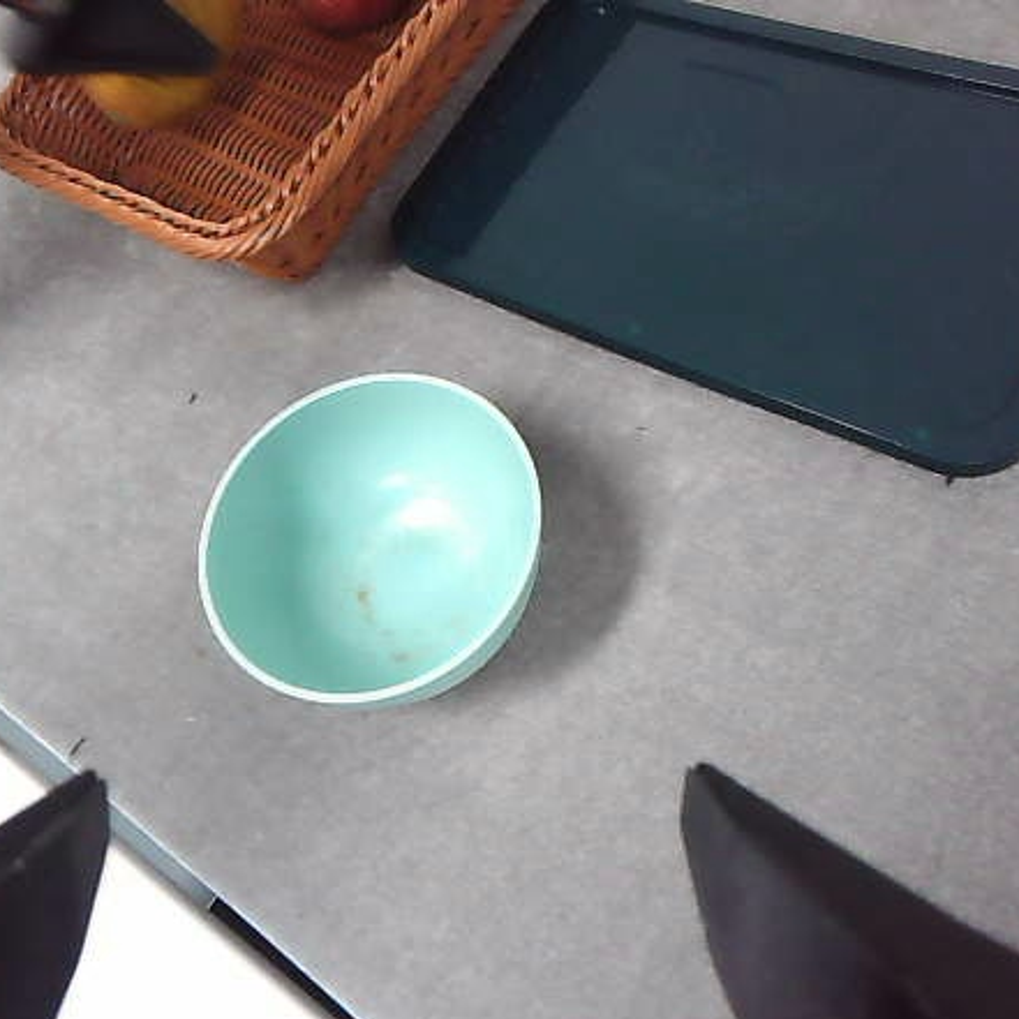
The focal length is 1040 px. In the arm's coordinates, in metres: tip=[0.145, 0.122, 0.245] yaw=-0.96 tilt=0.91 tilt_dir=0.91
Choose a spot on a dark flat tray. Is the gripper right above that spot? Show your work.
Dark flat tray: at (747, 209)
Spot straight below the gripper: (655, 988)
Gap right in the image ≈ 0.066 m
Gap up in the image ≈ 0.279 m
Image right, in the arm's axes = (cos(yaw), sin(yaw)) = (cos(-0.96), sin(-0.96)) = (0.574, -0.819)
Image up, in the arm's axes = (-sin(yaw), cos(yaw)) = (0.819, 0.574)
Move = gap right × image right + gap up × image up = 0.066 × (0.574, -0.819) + 0.279 × (0.819, 0.574) = (0.266, 0.106) m
Goal = tip + move = (0.145, 0.122) + (0.266, 0.106) = (0.411, 0.228) m
Distance to move = √(0.266² + 0.106²) = 0.286 m
Lined up (within 0.02 m)? 0.286 ≥ 0.02, so no
